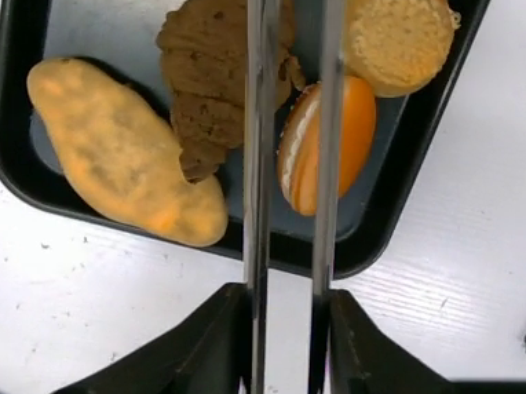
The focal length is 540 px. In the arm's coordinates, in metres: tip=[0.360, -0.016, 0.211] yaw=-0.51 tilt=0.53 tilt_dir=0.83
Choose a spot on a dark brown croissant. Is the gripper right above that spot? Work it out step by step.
Dark brown croissant: pixel (209, 72)
Where the gripper would land: (254, 146)
Error right in the picture ≈ -0.022 m
Error up in the picture ≈ 0.049 m
Picture right, in the arm's axes = (cos(yaw), sin(yaw)) = (cos(-0.51), sin(-0.51)) = (0.873, -0.488)
Picture up, in the arm's axes = (-sin(yaw), cos(yaw)) = (0.488, 0.873)
Move = error right × picture right + error up × picture up = -0.022 × (0.873, -0.488) + 0.049 × (0.488, 0.873) = (0.005, 0.054) m
New position = tip + move = (0.360, -0.016) + (0.005, 0.054) = (0.365, 0.038) m
Distance to move = √(0.005² + 0.054²) = 0.054 m
Lined up (within 0.02 m)? 0.054 ≥ 0.02, so no
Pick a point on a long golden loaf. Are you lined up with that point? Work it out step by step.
Long golden loaf: pixel (127, 154)
Where the gripper would land: (254, 146)
Error right in the picture ≈ -0.068 m
Error up in the picture ≈ 0.005 m
Picture right, in the arm's axes = (cos(yaw), sin(yaw)) = (cos(-0.51), sin(-0.51)) = (0.873, -0.488)
Picture up, in the arm's axes = (-sin(yaw), cos(yaw)) = (0.488, 0.873)
Move = error right × picture right + error up × picture up = -0.068 × (0.873, -0.488) + 0.005 × (0.488, 0.873) = (-0.057, 0.038) m
New position = tip + move = (0.360, -0.016) + (-0.057, 0.038) = (0.303, 0.022) m
Distance to move = √((-0.057)² + 0.038²) = 0.069 m
Lined up (within 0.02 m)? 0.069 ≥ 0.02, so no
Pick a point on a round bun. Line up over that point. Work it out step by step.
Round bun: pixel (400, 30)
Where the gripper would land: (254, 146)
Error right in the picture ≈ 0.074 m
Error up in the picture ≈ 0.068 m
Picture right, in the arm's axes = (cos(yaw), sin(yaw)) = (cos(-0.51), sin(-0.51)) = (0.873, -0.488)
Picture up, in the arm's axes = (-sin(yaw), cos(yaw)) = (0.488, 0.873)
Move = error right × picture right + error up × picture up = 0.074 × (0.873, -0.488) + 0.068 × (0.488, 0.873) = (0.098, 0.023) m
New position = tip + move = (0.360, -0.016) + (0.098, 0.023) = (0.458, 0.007) m
Distance to move = √(0.098² + 0.023²) = 0.101 m
Lined up before moving (within 0.02 m)? 0.101 ≥ 0.02, so no
